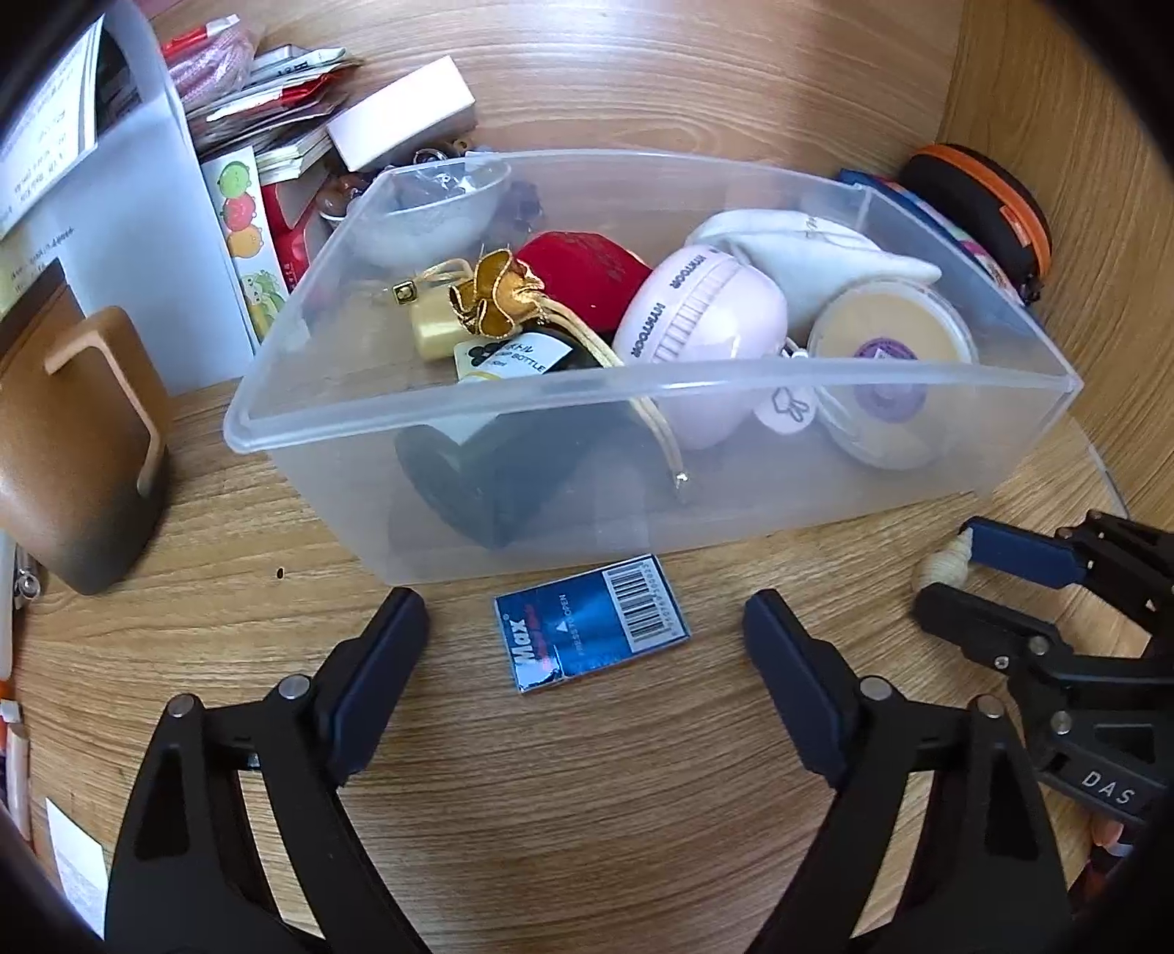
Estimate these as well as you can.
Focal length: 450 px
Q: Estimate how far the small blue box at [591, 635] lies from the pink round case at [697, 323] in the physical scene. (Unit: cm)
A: 8.5 cm.
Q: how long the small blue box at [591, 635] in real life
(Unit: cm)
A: 4.7 cm.
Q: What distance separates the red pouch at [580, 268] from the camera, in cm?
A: 13.6 cm.
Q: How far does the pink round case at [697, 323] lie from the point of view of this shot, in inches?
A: 4.3 in.
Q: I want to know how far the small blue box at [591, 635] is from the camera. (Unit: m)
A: 0.111 m.
